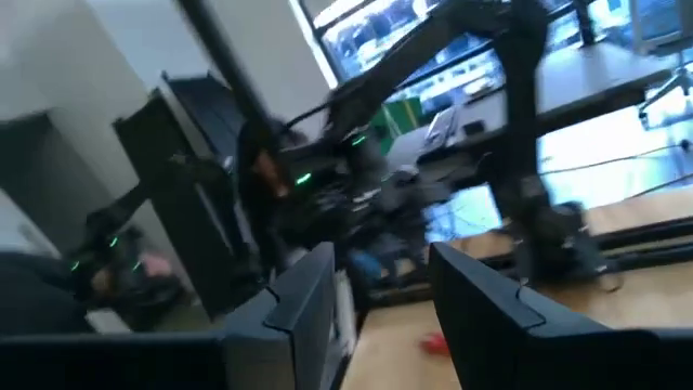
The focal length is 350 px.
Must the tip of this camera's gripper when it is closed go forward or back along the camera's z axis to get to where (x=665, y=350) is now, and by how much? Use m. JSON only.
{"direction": "back", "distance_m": 0.074}

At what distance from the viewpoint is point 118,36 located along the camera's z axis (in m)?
2.53

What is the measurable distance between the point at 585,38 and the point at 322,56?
263.9cm

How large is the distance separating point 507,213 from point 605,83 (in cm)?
50.6

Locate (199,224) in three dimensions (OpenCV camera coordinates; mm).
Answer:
(-1175, 222, 2680)

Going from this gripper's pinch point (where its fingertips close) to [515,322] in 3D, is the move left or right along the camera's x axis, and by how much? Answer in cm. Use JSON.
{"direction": "right", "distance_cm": 1.8}

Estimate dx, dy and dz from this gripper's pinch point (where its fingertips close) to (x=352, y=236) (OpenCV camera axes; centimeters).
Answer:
(-1.1, 3.5, 35.0)

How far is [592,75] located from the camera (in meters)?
0.89

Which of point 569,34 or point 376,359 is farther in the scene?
point 569,34

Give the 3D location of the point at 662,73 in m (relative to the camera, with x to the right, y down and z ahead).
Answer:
(0.647, -0.257, 0.726)

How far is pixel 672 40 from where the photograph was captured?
236.9 cm

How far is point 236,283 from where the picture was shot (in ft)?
2.53

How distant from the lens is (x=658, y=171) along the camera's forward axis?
6.513 feet

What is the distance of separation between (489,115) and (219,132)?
2.32 metres

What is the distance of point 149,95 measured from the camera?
2.63m

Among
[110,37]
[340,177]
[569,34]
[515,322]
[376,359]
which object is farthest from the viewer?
[110,37]

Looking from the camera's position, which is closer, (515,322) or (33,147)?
(515,322)

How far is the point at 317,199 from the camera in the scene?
0.45 m

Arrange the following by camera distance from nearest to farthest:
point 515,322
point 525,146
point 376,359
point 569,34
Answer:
point 515,322 < point 525,146 < point 376,359 < point 569,34

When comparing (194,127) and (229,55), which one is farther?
(194,127)

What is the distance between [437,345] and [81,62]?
320.9cm

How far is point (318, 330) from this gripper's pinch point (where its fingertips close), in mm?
37

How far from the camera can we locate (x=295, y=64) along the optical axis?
3344 millimetres

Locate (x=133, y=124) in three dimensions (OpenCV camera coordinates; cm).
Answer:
(-165.2, -54.2, 261.8)

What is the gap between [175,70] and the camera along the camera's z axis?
2863 millimetres

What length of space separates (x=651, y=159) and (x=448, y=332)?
272.4 centimetres

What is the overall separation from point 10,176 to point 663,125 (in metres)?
4.54
